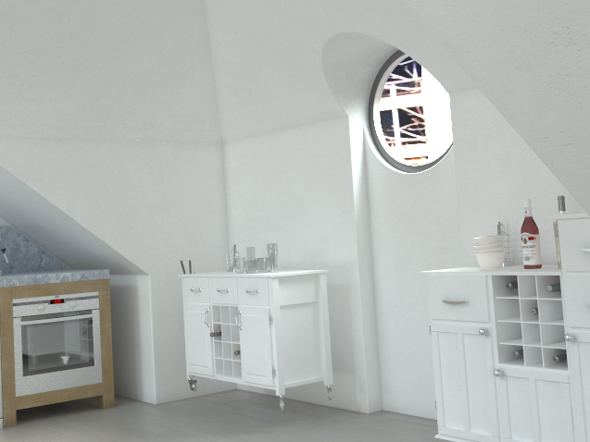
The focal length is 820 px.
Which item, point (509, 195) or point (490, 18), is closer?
point (490, 18)

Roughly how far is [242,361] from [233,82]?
1.88 metres

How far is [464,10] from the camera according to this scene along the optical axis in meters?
2.31

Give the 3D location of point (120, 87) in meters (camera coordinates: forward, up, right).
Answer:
(5.37, 0.89, -1.16)

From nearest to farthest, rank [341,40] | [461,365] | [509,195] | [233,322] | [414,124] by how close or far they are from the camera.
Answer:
[461,365] < [509,195] < [341,40] < [233,322] < [414,124]

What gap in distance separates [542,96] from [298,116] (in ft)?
10.3

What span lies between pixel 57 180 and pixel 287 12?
76.1 inches

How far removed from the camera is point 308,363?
5098 mm

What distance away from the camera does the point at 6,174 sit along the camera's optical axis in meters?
5.27

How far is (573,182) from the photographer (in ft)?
9.20

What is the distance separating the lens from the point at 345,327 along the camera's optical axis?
17.6ft

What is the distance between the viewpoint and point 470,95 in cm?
455

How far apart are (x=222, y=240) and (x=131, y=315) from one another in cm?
89

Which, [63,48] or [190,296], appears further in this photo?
[190,296]

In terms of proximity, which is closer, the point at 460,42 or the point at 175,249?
the point at 460,42

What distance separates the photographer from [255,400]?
579cm

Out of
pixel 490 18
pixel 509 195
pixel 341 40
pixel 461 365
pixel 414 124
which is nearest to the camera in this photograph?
pixel 490 18

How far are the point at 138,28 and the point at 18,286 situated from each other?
6.17 feet

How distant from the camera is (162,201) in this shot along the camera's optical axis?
593 centimetres

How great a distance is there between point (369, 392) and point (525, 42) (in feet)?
10.9

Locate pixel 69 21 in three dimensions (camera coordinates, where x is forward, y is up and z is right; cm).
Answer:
(474, 118, -134)

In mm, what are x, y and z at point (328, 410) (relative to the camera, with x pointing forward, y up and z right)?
(5392, -1213, 209)

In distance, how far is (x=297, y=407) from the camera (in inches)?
217
